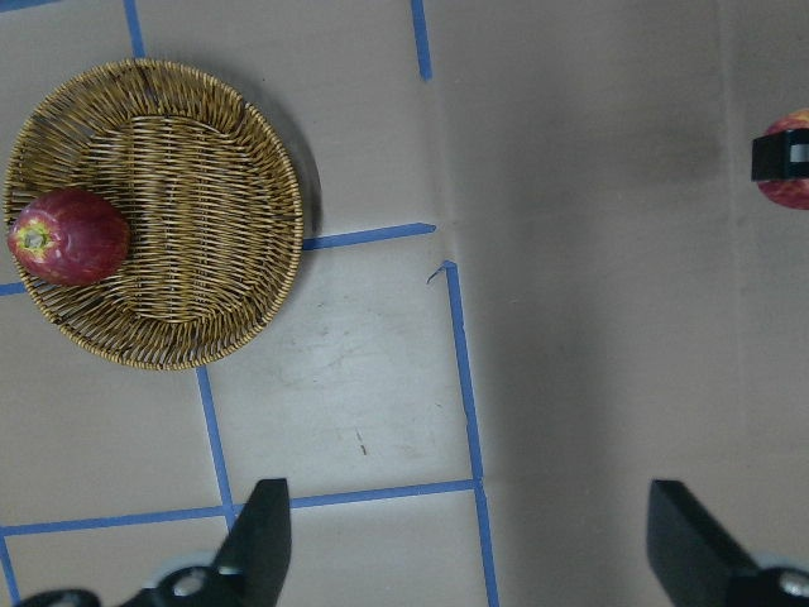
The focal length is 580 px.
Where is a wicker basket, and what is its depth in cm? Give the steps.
Position in the image: (147, 133)
Edges: (115, 63), (194, 365)
Size in the image = sqrt((194 - 115)^2 + (365 - 63)^2) = 312 px
Physical size ≈ 24.8 cm
Depth = focal length * physical size / size in the image = 580 * 24.8 / 312 = 46.1 cm
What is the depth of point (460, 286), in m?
0.50
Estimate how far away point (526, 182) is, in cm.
48.9
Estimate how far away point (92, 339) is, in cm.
49.2
